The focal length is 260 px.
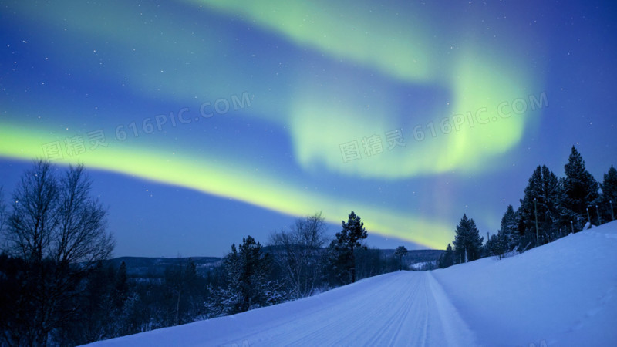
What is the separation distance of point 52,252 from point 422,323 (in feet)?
66.4

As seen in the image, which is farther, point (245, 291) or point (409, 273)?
point (409, 273)

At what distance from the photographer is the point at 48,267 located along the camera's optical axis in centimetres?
1501

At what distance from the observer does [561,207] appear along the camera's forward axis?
151 feet

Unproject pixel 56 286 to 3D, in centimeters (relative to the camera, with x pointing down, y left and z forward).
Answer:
(644, 1434, 1470)

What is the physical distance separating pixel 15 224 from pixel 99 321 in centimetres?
2211

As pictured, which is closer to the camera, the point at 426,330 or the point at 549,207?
the point at 426,330

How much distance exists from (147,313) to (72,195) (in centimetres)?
4205

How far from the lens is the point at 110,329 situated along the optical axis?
34.2 metres

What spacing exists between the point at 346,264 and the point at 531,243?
3017 cm

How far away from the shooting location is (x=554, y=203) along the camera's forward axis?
4759cm

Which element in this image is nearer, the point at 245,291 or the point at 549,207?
the point at 245,291

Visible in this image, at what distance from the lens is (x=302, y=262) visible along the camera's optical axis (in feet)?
113

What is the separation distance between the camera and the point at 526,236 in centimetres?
4134

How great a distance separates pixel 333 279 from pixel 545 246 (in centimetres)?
4441

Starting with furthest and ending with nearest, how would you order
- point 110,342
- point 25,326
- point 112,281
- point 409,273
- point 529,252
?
point 409,273
point 112,281
point 529,252
point 25,326
point 110,342

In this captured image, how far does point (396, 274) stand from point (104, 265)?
4869cm

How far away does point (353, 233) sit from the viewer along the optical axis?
4959cm

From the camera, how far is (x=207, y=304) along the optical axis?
41.0 m

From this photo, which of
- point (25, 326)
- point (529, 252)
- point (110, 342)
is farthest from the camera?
point (529, 252)

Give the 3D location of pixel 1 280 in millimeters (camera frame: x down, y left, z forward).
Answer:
(5952, 17081, 14383)

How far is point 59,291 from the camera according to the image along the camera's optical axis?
14688 mm

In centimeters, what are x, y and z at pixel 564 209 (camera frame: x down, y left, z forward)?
(626, -4477, 4506)
